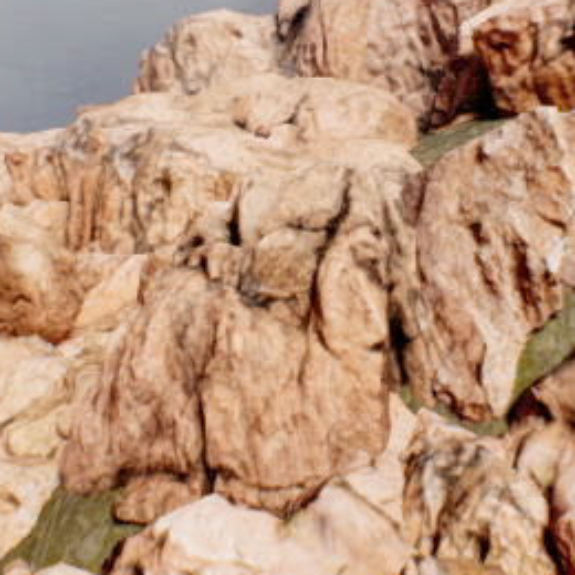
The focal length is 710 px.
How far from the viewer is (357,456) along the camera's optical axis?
19.7 metres

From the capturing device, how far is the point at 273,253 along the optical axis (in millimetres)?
22327

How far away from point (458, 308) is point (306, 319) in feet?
14.8

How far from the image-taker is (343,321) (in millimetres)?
20445

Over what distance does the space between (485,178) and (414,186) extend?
2657 millimetres

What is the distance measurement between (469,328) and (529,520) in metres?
5.66

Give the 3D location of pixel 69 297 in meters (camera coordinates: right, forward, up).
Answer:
(-16.10, 53.87, -0.34)

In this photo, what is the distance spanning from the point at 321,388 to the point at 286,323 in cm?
271

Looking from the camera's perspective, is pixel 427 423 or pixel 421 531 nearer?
pixel 421 531

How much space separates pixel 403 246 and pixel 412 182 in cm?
244

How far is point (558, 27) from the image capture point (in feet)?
226

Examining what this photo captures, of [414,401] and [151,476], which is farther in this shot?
[151,476]

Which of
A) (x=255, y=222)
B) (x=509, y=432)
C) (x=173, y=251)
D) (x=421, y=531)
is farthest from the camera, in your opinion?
(x=173, y=251)

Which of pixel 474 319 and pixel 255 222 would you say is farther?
pixel 255 222

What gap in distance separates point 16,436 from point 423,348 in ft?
57.3

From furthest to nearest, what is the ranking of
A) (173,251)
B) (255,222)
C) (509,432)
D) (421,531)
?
(173,251), (255,222), (509,432), (421,531)

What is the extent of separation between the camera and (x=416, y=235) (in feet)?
73.2

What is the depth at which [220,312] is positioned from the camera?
22.9 meters

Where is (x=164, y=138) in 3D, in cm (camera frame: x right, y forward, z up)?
(-1215, 6893, 1505)

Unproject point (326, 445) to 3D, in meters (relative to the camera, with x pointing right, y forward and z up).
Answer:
(1.06, 20.13, -4.02)

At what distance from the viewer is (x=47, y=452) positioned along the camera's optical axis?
28.7 metres

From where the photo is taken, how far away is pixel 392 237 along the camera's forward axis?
22.4m

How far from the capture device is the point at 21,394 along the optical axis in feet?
115
